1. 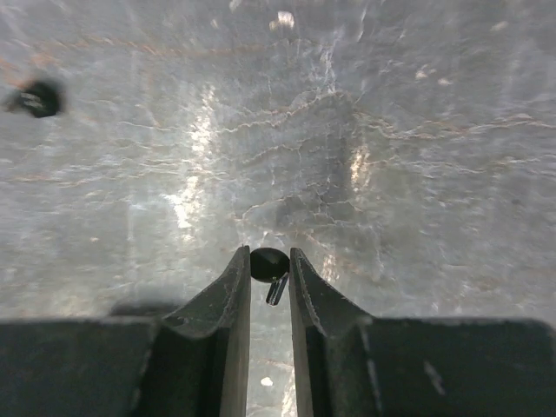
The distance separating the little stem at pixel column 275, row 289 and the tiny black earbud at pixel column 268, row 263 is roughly 17 mm.
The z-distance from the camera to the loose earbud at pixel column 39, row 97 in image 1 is 164 mm.
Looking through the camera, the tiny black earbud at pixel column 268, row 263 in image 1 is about 152 mm away.
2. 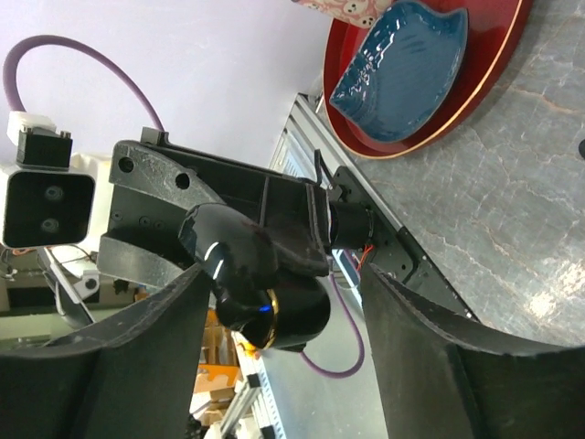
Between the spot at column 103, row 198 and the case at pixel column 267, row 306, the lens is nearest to the case at pixel column 267, row 306.
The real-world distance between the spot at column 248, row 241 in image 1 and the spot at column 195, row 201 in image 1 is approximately 35 mm.
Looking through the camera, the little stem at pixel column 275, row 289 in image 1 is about 161 mm away.
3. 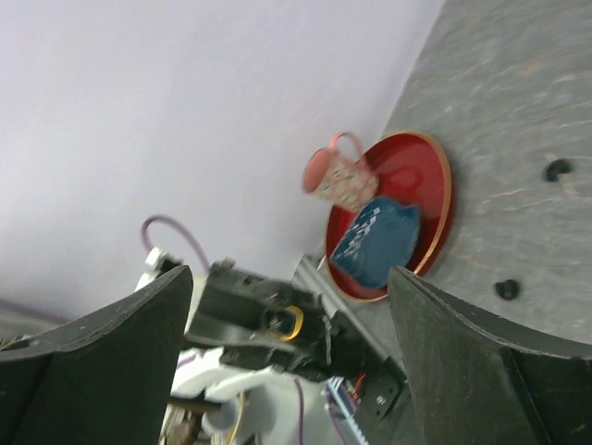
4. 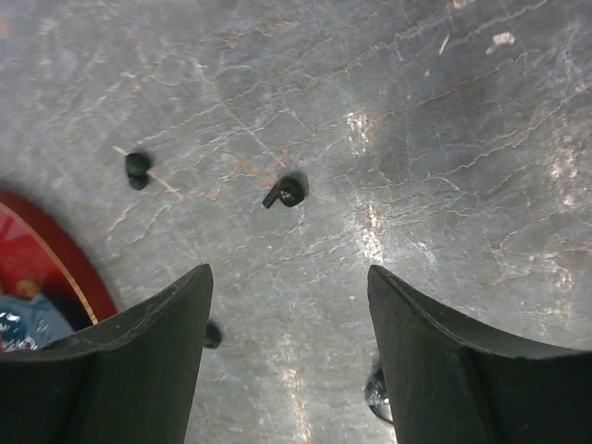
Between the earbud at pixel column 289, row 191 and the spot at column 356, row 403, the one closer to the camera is the earbud at pixel column 289, row 191.
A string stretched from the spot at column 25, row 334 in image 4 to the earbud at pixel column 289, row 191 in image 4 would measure 381 mm.
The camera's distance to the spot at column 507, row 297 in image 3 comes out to 401 mm.
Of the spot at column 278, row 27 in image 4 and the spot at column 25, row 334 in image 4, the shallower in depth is the spot at column 278, row 27 in image 4.
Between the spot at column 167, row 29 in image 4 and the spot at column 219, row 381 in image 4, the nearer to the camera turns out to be the spot at column 167, row 29 in image 4.
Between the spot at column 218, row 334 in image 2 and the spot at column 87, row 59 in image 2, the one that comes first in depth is the spot at column 87, row 59 in image 2.
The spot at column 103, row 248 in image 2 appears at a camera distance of 185 mm.
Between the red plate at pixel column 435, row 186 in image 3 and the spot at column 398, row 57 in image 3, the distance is 362 mm.
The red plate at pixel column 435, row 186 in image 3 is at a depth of 556 mm.
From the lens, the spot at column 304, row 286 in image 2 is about 117 mm away.
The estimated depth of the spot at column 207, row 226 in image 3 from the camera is 756 mm.
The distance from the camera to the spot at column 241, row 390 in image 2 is 780 mm.
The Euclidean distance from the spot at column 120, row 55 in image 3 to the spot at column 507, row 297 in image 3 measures 676 mm.
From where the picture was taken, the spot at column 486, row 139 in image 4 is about 166 mm away.
